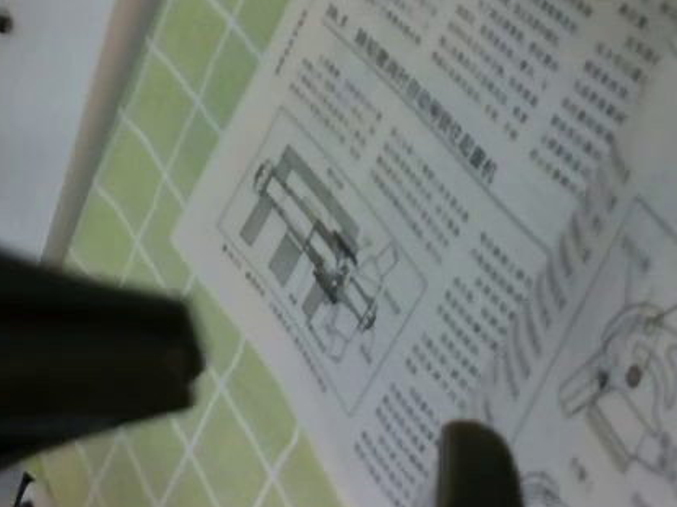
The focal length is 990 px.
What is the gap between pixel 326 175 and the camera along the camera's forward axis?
33.2 cm

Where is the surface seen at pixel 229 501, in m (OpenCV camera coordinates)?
(-0.044, 0.101, 0.405)

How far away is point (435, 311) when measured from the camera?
0.29 m

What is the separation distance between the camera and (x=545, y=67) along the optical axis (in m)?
0.27

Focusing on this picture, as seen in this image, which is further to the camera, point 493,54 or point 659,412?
point 493,54

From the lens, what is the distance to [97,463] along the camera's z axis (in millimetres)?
500

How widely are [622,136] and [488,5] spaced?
0.06 metres

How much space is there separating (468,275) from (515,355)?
2.8 centimetres

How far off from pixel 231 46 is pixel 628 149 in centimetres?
21.6

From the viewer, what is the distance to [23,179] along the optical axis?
0.60 m

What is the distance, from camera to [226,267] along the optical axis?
0.37 metres

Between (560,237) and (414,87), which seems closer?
(560,237)

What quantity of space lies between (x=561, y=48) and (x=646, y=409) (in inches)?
3.86

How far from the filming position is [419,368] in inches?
11.38

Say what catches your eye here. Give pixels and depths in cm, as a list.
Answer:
- cylinder-drawing leaf (314, 260): 33.3 cm

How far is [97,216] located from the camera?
1.654 ft

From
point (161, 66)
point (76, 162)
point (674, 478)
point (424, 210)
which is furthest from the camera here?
point (76, 162)

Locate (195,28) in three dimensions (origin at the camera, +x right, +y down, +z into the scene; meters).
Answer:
(-0.064, -0.101, 0.439)
